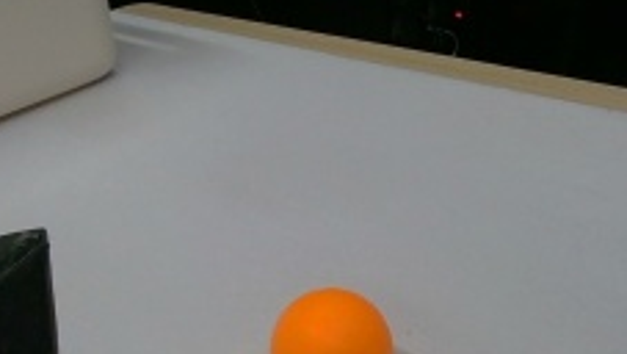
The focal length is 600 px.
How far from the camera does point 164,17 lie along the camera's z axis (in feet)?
2.142

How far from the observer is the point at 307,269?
0.267 metres

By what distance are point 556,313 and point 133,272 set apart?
181 mm

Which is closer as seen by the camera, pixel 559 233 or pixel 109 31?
pixel 559 233

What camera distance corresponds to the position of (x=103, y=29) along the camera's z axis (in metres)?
0.459

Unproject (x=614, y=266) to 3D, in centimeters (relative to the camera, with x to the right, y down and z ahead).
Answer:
(13.0, 3.9, 26.4)

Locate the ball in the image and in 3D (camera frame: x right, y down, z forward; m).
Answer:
(332, 352), at (0.006, 0.054, 0.183)

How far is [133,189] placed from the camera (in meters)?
0.332

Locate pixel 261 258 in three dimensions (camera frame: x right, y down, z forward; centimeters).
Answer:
(-2.4, 3.8, 27.6)

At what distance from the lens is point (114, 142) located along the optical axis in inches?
15.15

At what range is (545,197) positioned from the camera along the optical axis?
313 millimetres

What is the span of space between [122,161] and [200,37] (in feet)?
0.778

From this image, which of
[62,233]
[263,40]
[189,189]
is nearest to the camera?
[62,233]

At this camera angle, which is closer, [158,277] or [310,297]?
[310,297]

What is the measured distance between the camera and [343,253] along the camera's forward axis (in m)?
0.277

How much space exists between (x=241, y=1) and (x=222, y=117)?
114.8cm

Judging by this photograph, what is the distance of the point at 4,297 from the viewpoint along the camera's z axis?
0.072 meters

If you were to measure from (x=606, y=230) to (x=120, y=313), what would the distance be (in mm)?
224
